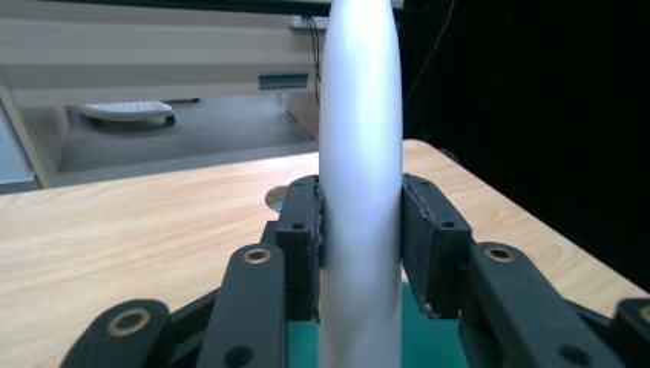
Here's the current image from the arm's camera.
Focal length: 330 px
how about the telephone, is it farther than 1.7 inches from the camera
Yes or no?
I can't find the telephone in this picture.
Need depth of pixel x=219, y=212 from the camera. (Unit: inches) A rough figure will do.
around 12 inches
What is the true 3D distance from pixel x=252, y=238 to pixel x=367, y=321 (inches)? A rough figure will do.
around 8 inches
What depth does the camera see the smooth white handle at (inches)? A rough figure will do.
around 4 inches
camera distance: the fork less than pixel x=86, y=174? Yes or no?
I can't see the fork here.
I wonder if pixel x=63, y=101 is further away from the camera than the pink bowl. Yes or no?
I don't see the pink bowl anywhere in the frame.
